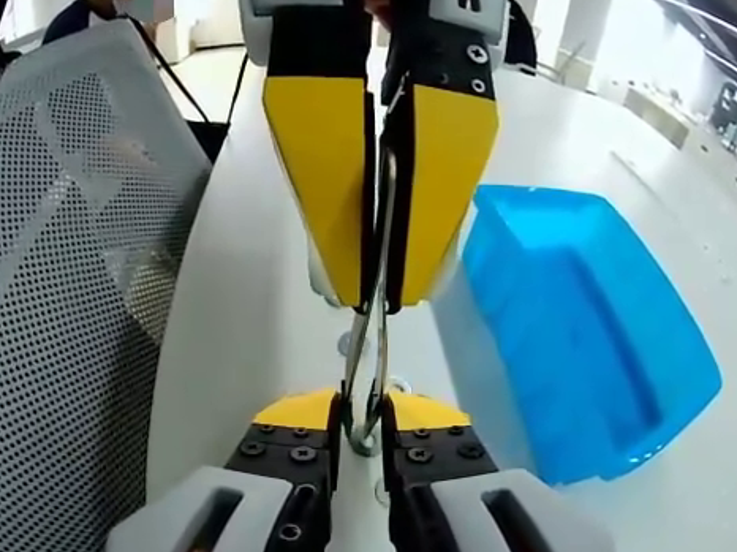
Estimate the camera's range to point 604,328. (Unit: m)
I'd estimate 0.183 meters.

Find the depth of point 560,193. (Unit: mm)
Close to 191 millimeters.

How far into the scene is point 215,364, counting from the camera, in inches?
Its depth is about 5.8 inches.

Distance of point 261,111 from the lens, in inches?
13.4 inches from the camera.

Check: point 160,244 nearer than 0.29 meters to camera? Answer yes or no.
yes

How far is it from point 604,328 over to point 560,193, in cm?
Just about 9.6 centimeters.

